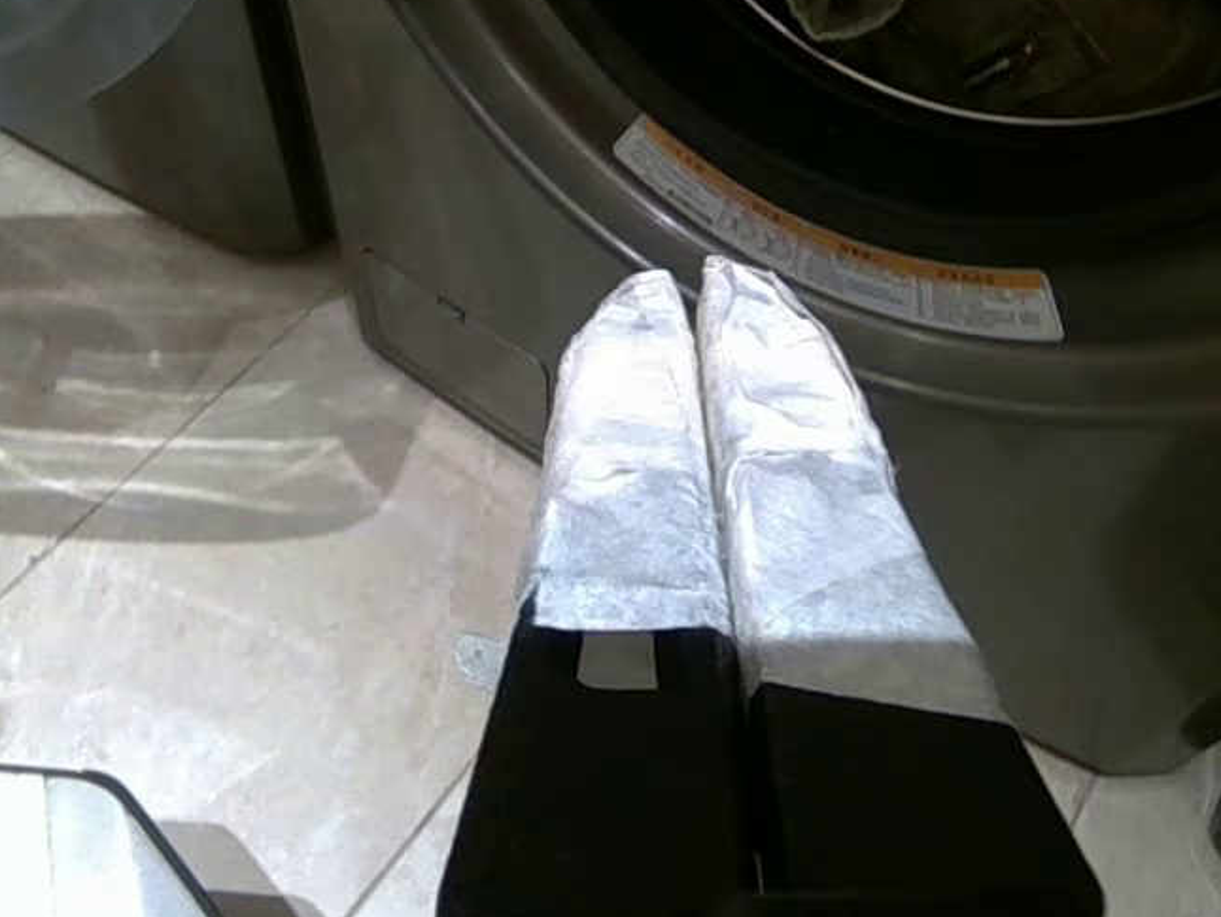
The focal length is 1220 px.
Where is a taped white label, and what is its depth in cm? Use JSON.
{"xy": [968, 299], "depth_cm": 56.1}
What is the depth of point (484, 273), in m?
0.73
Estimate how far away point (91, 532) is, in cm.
84.2
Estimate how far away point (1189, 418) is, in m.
0.51
